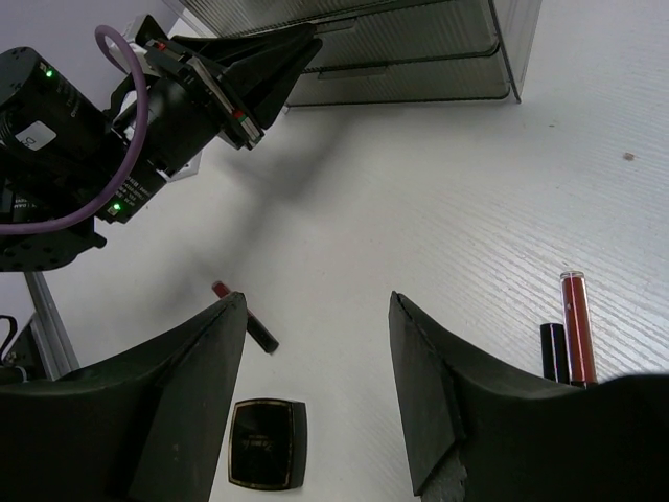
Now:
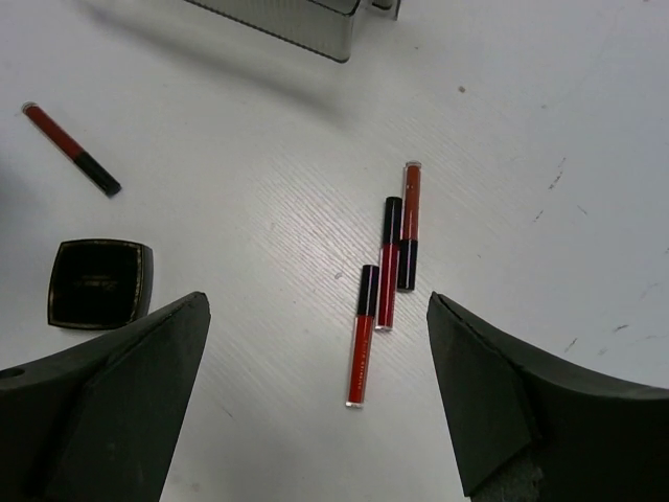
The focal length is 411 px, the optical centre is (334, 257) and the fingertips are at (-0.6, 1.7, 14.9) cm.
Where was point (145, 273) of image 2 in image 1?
[297, 431]
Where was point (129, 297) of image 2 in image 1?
[284, 457]
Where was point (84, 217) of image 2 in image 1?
[251, 377]
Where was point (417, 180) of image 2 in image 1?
[579, 295]
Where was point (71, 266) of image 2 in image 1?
[241, 425]
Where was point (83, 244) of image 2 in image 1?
[249, 404]
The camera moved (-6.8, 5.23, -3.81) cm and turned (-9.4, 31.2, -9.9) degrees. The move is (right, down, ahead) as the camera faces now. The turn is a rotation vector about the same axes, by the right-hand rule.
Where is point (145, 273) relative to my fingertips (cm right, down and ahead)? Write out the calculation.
Same point in image 1: (297, 431)
Lens distortion: small
With the camera's turn undone = (297, 431) rotated by (9.4, -31.2, 9.9) degrees = (11, 355)
Shift in x = 11 - 145 = -134 px
Pixels from centre = 11 - 334 = -323 px
Depth = (focal length × move right - pixels from centre × move ahead) / shift = (411 × (-6.8) - (-323) × (-3.81)) / (-134) = (-2794.8 - 1230.63) / (-134) = -4025.43 / (-134) = 30.0 cm
Right of the camera = (x - centre x) × depth / focal length = (145 - 334) × 30.0 / 411 = -13.8 cm
Down from the camera = (y - centre y) × depth / focal length = (273 - 257) × 30.0 / 411 = 1.2 cm
From the fingertips = (right, down, depth) - fingertips = (-13.8, 1.2, 30.0) - (-0.6, 1.7, 14.9) = (-13.2, -0.5, 15.1) cm
Between the fingers? no
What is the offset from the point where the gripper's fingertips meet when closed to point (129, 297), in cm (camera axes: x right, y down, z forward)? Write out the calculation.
Same point in image 1: (284, 457)
Lens distortion: small
With the camera's turn undone = (284, 457) rotated by (9.4, -31.2, 9.9) degrees = (-13, 385)
Shift in x = -13 - 129 = -142 px
Pixels from centre = -13 - 334 = -347 px
Depth = (focal length × move right - pixels from centre × move ahead) / shift = (411 × (-6.8) - (-347) × (-3.81)) / (-142) = (-2794.8 - 1322.07) / (-142) = -4116.87 / (-142) = 29.0 cm
Right of the camera ≈ -14.7 cm
Down from the camera ≈ 2.9 cm
From the fingertips = (right, down, depth) - fingertips = (-14.7, 2.9, 29.0) - (-0.6, 1.7, 14.9) = (-14.1, 1.2, 14.1) cm
Between the fingers? no
